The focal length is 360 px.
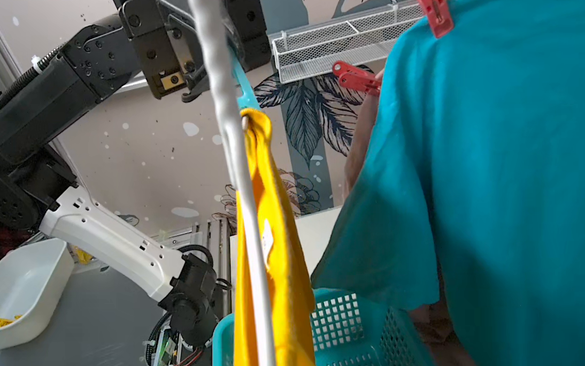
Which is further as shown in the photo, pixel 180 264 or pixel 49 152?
pixel 180 264

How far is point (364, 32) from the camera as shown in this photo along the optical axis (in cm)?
69.1

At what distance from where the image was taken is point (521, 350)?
1.248 ft

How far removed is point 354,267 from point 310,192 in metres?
0.569

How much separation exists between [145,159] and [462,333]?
67.7cm

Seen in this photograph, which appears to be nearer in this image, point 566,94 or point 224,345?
point 566,94

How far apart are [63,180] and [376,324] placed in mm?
496

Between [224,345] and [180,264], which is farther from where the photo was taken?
[180,264]

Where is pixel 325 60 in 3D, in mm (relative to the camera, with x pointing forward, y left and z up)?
(681, -60, 211)

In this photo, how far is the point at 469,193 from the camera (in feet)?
1.021

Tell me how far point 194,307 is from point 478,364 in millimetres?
380

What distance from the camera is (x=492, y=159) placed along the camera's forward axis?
29.5cm

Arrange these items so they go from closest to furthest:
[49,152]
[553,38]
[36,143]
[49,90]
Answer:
[553,38], [49,90], [36,143], [49,152]

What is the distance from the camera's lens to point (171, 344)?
2.029ft

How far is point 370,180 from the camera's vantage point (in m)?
0.299

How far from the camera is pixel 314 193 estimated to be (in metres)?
0.901

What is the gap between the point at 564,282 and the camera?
35.8 cm

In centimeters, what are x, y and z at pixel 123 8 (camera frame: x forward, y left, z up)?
(24.5, 11.6, 11.1)

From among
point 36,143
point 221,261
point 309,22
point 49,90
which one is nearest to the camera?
point 49,90

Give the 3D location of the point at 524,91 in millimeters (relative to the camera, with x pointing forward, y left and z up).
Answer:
(276, -168, 61)

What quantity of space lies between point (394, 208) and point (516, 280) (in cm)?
14.9

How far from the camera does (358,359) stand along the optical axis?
1.798 feet

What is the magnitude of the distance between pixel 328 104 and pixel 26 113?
0.567m
